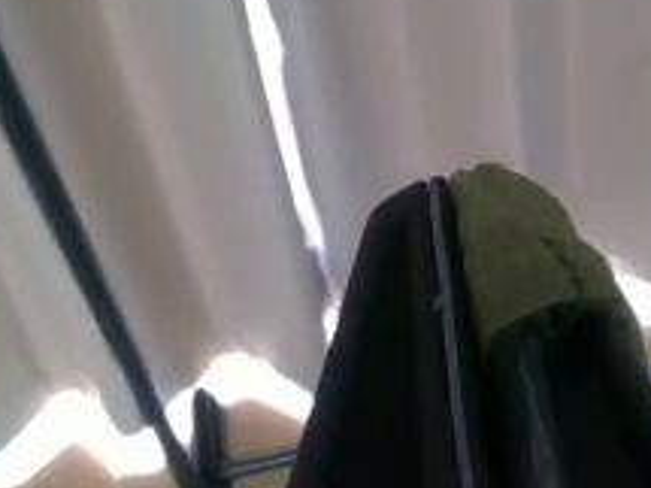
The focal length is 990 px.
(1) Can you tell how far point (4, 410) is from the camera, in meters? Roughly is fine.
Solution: Approximately 1.16 m.
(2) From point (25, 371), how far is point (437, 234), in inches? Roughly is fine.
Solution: roughly 43 in
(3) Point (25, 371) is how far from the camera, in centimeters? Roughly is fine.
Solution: It's about 114 cm away.
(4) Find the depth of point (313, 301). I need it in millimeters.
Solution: The camera is 1061 mm from point (313, 301).
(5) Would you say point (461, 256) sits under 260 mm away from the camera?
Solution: yes
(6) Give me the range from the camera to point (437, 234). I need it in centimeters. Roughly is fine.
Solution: It's roughly 11 cm from the lens.
